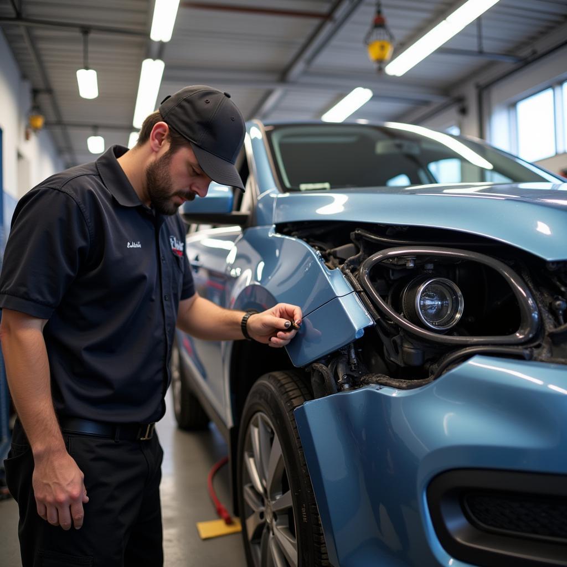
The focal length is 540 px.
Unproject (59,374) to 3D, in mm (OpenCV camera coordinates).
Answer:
(-521, 212, 1267)

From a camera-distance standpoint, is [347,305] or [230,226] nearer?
[347,305]

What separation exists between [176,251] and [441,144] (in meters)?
1.56

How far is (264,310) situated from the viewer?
1594mm

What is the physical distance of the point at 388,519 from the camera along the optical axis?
104 centimetres

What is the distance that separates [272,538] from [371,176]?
149cm

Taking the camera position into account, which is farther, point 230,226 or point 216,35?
point 216,35

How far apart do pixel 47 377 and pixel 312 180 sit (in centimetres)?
133

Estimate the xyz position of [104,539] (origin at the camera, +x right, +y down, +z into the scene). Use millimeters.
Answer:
(-421, 603, 1282)

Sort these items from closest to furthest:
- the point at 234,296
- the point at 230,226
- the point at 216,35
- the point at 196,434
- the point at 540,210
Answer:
the point at 540,210
the point at 234,296
the point at 230,226
the point at 196,434
the point at 216,35

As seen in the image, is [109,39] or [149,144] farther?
[109,39]

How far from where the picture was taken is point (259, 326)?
1.46 metres

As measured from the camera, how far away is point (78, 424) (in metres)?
1.28

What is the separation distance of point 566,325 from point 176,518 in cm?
197

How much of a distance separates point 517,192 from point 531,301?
317 millimetres

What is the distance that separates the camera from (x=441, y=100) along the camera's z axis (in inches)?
404

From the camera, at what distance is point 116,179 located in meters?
1.40

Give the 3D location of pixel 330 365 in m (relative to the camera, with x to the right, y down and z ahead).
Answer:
(0.11, 0.18, 1.23)

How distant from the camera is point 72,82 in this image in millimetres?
10016

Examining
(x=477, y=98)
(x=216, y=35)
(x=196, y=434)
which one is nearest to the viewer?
(x=196, y=434)

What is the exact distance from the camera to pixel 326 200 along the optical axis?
1470mm

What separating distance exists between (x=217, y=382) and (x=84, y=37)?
22.4 ft

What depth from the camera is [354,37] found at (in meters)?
8.01
